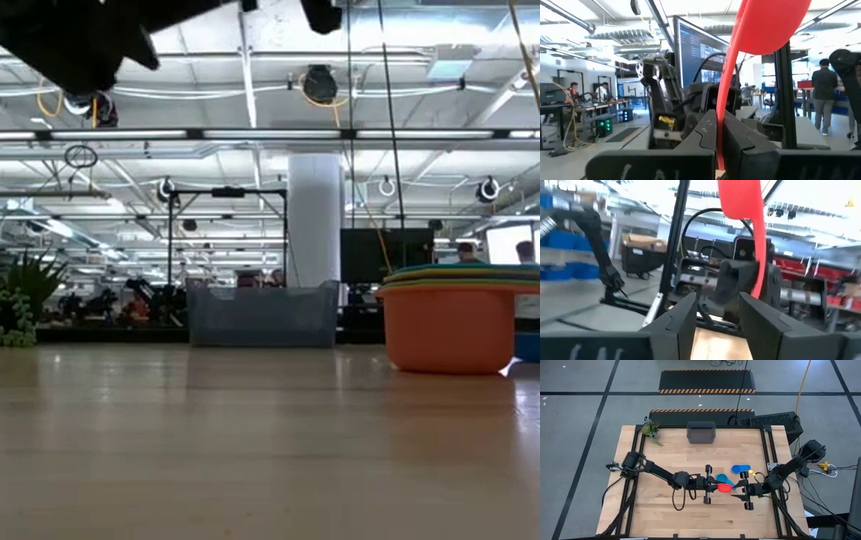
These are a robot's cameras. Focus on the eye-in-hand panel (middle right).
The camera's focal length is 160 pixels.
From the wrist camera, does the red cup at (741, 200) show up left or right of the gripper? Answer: It's right for the red cup at (741, 200).
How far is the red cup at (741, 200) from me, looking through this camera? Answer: Estimated at 13.3 centimetres.
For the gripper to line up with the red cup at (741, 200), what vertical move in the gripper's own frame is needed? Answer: It's 6.3 centimetres up.
